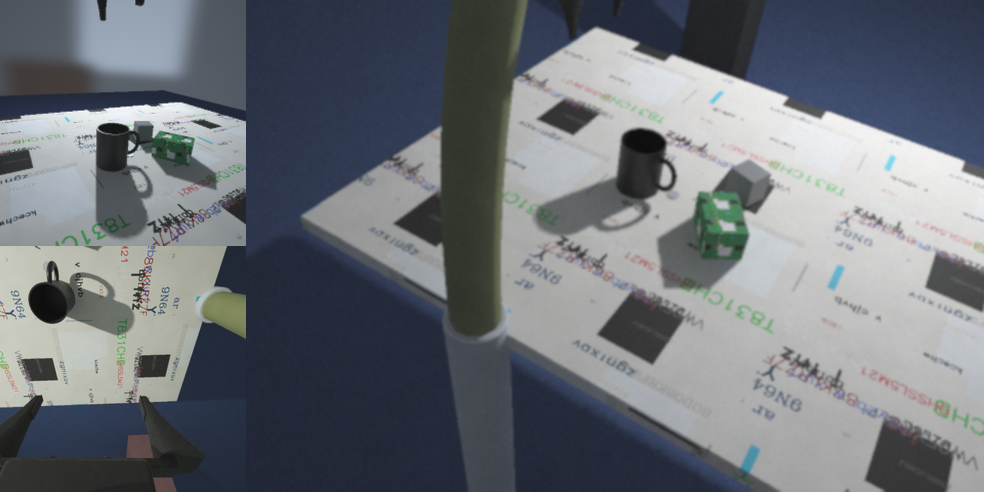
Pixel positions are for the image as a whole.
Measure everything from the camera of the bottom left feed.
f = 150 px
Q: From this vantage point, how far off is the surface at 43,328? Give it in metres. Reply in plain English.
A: Looking through the camera, the surface at 43,328 is about 0.414m away.
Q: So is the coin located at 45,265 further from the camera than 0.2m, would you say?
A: Yes.
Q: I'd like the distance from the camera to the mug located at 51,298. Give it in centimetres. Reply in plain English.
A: In camera coordinates, the mug located at 51,298 has a depth of 37.2cm.
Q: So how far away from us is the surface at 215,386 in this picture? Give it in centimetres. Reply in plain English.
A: Measured from the camera, the surface at 215,386 is 163.4cm away.
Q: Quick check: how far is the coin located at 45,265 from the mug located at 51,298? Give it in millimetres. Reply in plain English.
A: The Euclidean distance from the coin located at 45,265 to the mug located at 51,298 measures 70mm.
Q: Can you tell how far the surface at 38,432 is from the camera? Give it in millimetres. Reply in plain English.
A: The distance from the camera to the surface at 38,432 is 1746mm.
